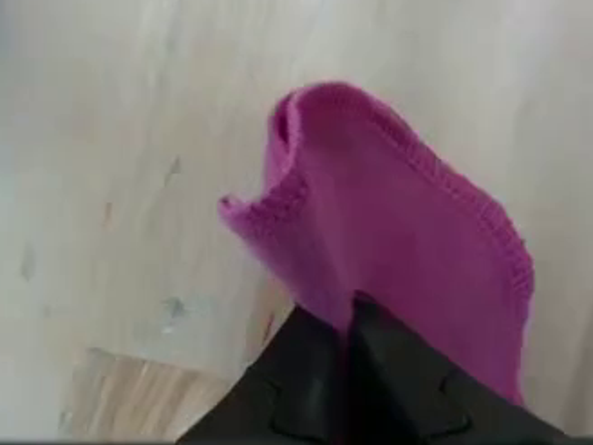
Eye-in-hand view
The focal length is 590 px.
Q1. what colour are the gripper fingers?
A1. The gripper fingers are black.

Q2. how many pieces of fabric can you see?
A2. Just one

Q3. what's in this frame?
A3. A magenta cloth with a stitched edge is held by or sitting at a black gripper, above a pale, worn-looking surface.

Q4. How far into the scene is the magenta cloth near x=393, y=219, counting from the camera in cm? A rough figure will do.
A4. 11 centimeters.

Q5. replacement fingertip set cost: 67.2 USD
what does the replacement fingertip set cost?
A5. The replacement fingertip set costs 67.2 USD.

